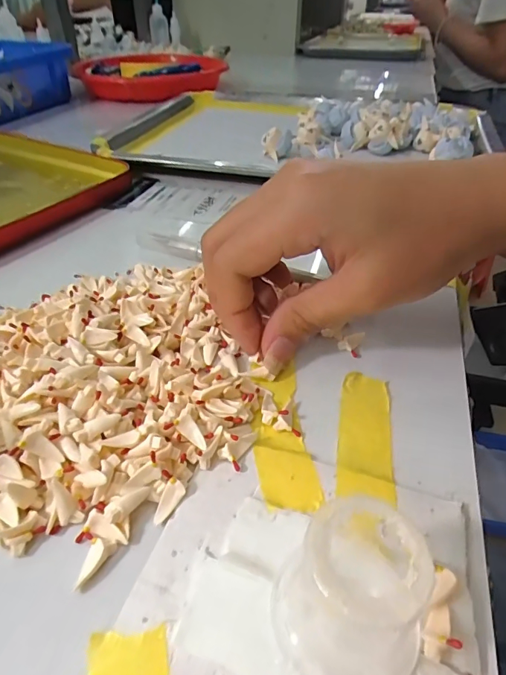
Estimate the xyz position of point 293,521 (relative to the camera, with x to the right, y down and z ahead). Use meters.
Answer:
(0.013, 0.057, 0.136)

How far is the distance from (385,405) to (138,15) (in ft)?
3.507

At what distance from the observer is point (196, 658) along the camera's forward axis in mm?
109

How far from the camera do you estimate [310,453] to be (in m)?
0.162

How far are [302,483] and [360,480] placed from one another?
2.0 cm

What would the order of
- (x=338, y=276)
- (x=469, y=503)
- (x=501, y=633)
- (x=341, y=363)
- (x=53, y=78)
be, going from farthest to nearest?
(x=53, y=78), (x=501, y=633), (x=341, y=363), (x=338, y=276), (x=469, y=503)

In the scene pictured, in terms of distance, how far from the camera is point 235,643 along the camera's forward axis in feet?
0.366

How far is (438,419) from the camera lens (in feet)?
0.573

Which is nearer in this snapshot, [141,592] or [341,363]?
[141,592]

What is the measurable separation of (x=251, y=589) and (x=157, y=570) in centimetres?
2.9

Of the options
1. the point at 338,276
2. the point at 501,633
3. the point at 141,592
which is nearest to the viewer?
the point at 141,592

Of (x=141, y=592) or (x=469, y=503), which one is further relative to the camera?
(x=469, y=503)

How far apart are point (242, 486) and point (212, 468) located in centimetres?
1.3

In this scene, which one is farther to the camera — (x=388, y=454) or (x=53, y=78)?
(x=53, y=78)

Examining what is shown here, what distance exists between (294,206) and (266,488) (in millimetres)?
100

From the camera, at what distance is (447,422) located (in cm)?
17.3

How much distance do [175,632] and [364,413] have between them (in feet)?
0.335

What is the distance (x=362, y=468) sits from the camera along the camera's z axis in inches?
6.13

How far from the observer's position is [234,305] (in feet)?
0.594

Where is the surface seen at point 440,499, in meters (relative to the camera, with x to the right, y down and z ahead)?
(0.063, 0.054, 0.147)

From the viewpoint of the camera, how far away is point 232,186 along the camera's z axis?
1.185ft

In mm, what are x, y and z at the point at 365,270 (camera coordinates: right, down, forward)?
(42, -25, 163)

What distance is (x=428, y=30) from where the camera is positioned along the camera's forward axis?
4.100ft
